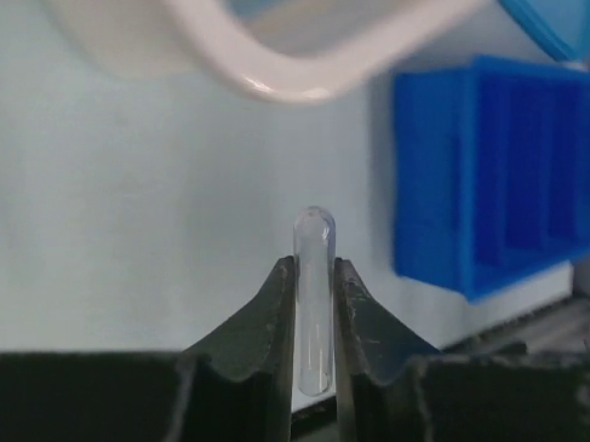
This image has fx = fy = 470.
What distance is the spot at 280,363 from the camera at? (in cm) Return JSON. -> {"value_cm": 8.3}
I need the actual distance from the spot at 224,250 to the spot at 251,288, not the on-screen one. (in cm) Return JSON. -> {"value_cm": 3.9}
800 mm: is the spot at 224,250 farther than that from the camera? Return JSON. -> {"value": false}
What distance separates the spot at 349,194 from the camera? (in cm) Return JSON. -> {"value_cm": 40.2}
